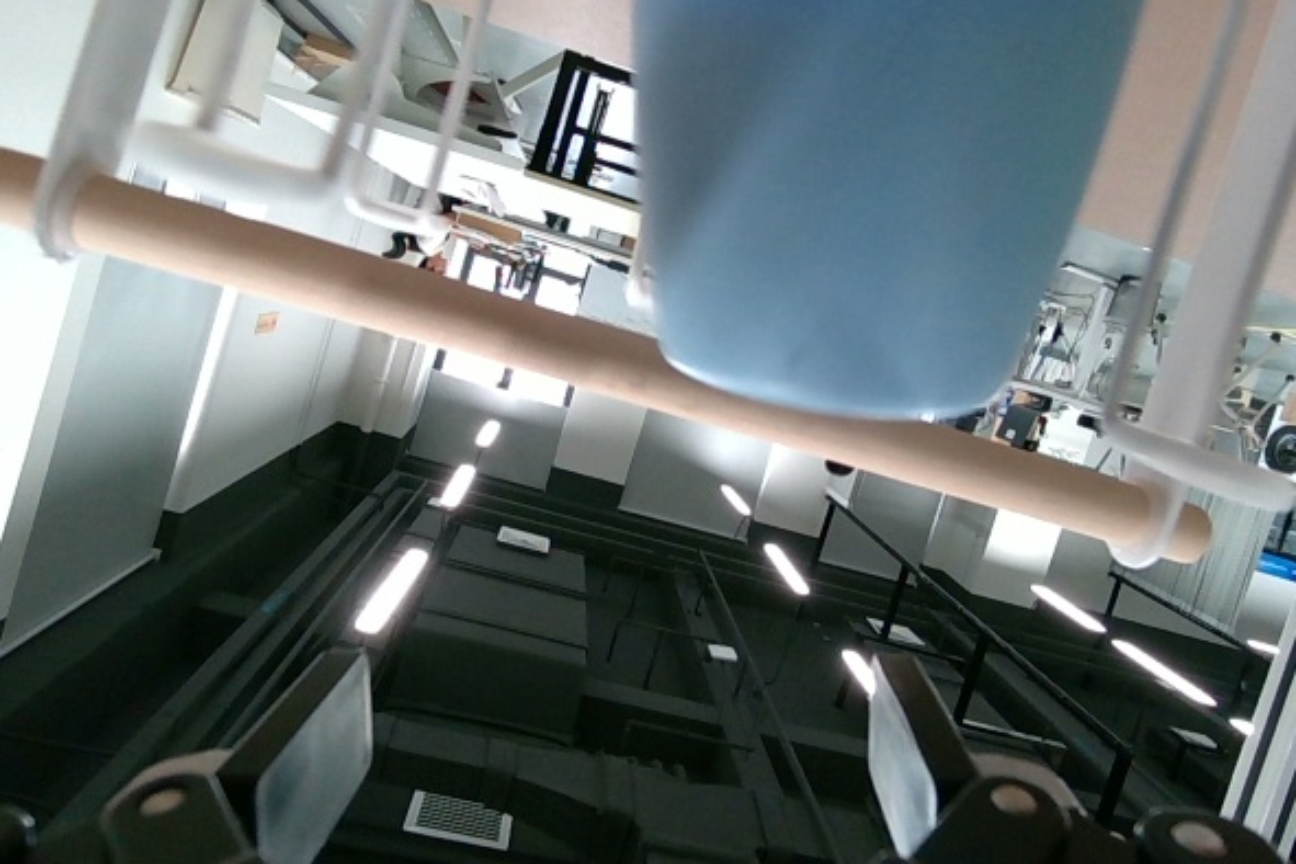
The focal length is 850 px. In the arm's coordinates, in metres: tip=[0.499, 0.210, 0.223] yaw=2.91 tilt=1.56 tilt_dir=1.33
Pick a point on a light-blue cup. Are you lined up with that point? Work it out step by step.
Light-blue cup: at (891, 99)
Where the gripper would land if lowered straight down: (706, 399)
Gap right in the picture ≈ 0.007 m
Gap up in the picture ≈ 0.054 m
Picture right, in the arm's axes = (cos(yaw), sin(yaw)) = (cos(2.91), sin(2.91)) = (-0.973, 0.230)
Picture up, in the arm's axes = (-sin(yaw), cos(yaw)) = (-0.230, -0.973)
Move = gap right * picture right + gap up * picture up = 0.007 * (-0.973, 0.230) + 0.054 * (-0.230, -0.973) = (-0.019, -0.051) m
Goal = tip + move = (0.499, 0.210) + (-0.019, -0.051) = (0.480, 0.159) m
Distance to move = sqrt((-0.019)^2 + (-0.051)^2) = 0.054 m
Lined up (within 0.02 m)? 0.054 >= 0.02, so no
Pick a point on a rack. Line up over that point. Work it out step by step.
Rack: at (158, 9)
Where the gripper would land if lowered straight down: (706, 399)
Gap right in the picture ≈ -0.119 m
Gap up in the picture ≈ -0.001 m
Picture right, in the arm's axes = (cos(yaw), sin(yaw)) = (cos(2.91), sin(2.91)) = (-0.973, 0.230)
Picture up, in the arm's axes = (-sin(yaw), cos(yaw)) = (-0.230, -0.973)
Move = gap right * picture right + gap up * picture up = -0.119 * (-0.973, 0.230) + (-0.001) * (-0.230, -0.973) = (0.116, -0.026) m
Goal = tip + move = (0.499, 0.210) + (0.116, -0.026) = (0.615, 0.184) m
Distance to move = sqrt(0.116^2 + (-0.026)^2) = 0.119 m
Already lined up (within 0.02 m)? 0.119 >= 0.02, so no
